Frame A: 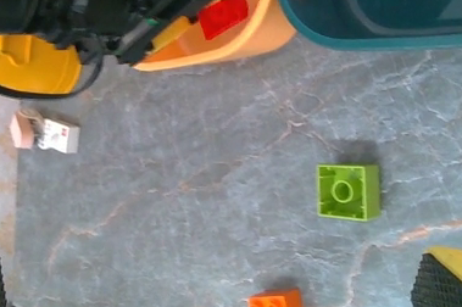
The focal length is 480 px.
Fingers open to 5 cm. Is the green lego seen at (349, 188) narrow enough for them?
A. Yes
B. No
A.
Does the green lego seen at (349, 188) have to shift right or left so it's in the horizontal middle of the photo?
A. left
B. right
A.
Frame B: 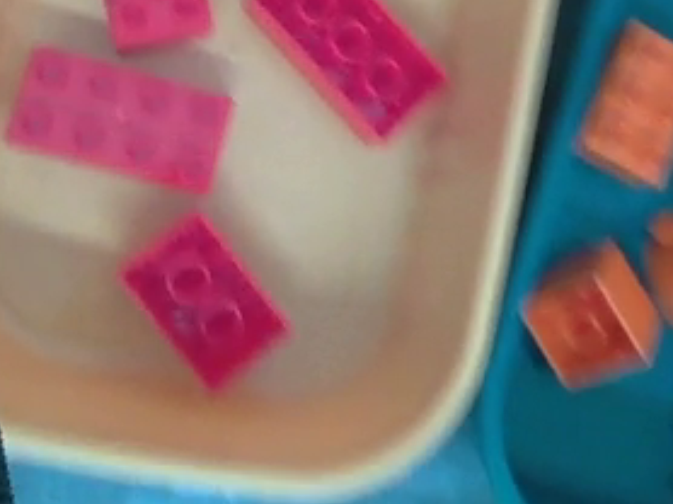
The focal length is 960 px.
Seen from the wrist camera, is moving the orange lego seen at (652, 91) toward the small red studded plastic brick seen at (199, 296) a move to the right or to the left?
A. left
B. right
A.
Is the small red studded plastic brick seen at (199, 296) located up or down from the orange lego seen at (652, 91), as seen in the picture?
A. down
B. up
A.
